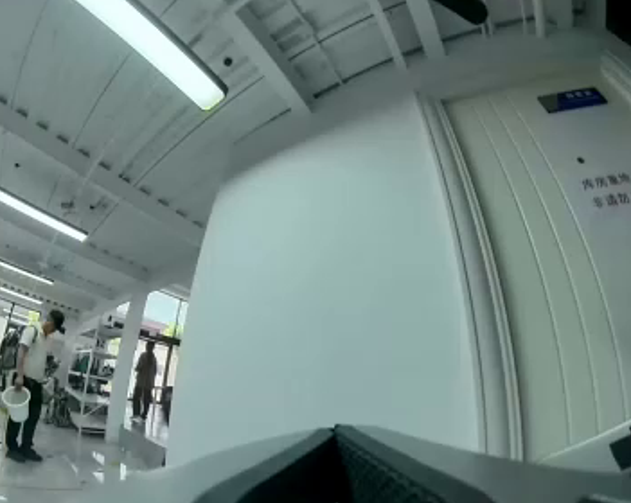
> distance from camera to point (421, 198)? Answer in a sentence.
From the viewpoint of this photo, point (421, 198) is 956 millimetres away.
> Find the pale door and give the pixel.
(570, 282)
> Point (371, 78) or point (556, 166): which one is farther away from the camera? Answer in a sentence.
From the camera's viewpoint, the farther of point (371, 78) and point (556, 166) is point (371, 78).
